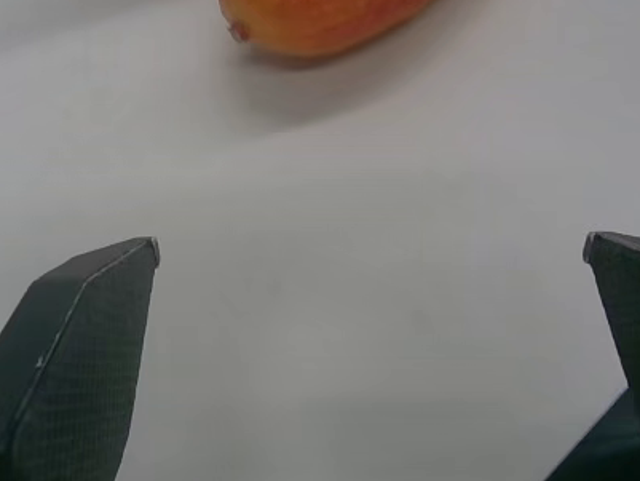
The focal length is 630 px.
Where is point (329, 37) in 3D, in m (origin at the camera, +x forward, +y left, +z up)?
(0.178, -0.003, 0.058)

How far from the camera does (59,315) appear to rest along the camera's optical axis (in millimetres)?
67

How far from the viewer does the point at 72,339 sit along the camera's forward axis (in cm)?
6.8

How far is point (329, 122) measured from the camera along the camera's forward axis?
0.193 m

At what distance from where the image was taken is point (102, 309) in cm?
7.7

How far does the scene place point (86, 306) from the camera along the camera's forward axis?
0.237 ft

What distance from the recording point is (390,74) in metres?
0.197

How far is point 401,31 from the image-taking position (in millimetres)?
204

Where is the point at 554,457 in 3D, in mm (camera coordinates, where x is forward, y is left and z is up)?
(132, -48, -45)

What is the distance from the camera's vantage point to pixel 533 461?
132 millimetres

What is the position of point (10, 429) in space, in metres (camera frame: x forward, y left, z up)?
(0.057, 0.028, -0.017)

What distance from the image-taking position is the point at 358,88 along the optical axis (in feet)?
0.643
